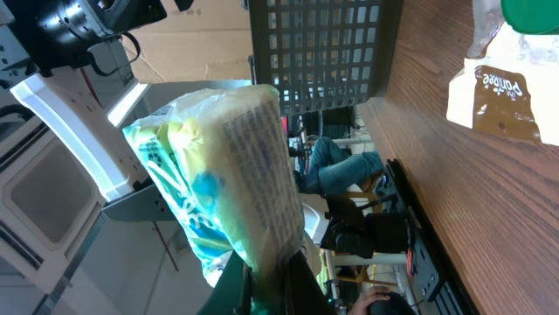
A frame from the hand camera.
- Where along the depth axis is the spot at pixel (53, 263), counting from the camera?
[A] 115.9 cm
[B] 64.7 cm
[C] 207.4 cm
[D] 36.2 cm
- C
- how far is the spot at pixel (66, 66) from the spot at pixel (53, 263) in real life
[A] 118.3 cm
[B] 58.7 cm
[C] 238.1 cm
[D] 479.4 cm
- C
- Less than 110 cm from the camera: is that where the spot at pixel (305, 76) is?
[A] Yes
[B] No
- A
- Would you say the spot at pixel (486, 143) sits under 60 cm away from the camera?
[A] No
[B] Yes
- B
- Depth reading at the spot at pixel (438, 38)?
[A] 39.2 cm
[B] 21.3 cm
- A
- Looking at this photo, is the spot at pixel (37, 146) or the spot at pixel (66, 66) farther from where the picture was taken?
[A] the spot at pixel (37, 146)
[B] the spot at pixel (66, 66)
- A
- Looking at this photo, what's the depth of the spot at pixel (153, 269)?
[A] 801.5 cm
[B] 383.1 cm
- B
